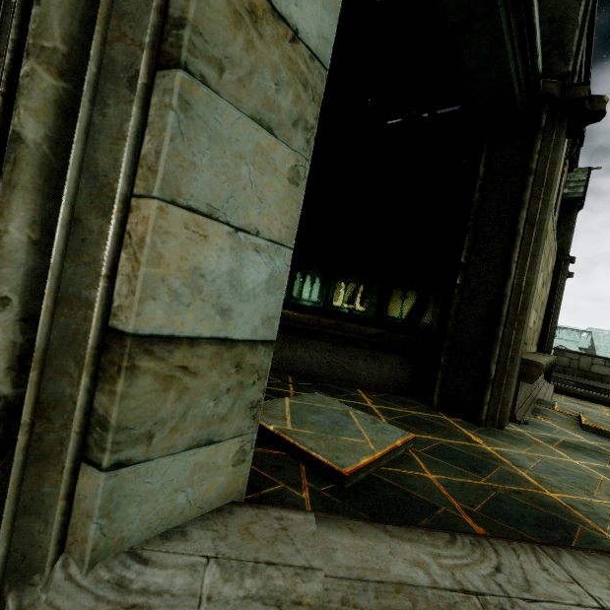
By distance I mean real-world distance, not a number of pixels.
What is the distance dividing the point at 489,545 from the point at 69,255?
1.51 meters

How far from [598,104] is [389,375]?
3.98 meters

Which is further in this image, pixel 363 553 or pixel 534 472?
pixel 534 472

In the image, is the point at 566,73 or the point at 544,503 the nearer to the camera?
the point at 544,503

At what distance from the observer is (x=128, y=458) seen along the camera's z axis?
0.75 meters

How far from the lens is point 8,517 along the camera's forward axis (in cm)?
72

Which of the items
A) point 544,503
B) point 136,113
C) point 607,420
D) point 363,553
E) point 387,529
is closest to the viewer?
point 136,113

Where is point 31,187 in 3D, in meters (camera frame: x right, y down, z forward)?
(-0.59, -0.25, 0.67)

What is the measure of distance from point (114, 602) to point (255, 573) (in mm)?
317

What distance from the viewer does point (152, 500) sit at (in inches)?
32.1

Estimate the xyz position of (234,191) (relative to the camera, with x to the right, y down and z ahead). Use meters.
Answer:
(-0.19, -0.31, 0.85)

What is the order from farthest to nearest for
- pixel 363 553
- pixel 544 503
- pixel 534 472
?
pixel 534 472, pixel 544 503, pixel 363 553

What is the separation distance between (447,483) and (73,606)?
2154 millimetres

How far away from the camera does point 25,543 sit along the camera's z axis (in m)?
0.75

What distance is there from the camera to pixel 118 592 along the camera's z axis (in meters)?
0.73

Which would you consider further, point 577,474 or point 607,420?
point 607,420

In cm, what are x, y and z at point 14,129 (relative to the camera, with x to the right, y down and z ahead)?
(-61, -37, 66)

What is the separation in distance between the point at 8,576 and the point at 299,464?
1497mm

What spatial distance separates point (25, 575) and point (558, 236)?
49.5ft

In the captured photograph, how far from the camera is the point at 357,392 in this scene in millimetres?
4067

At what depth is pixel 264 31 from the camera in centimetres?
84

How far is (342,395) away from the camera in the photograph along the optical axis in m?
3.80

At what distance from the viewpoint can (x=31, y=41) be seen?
656mm
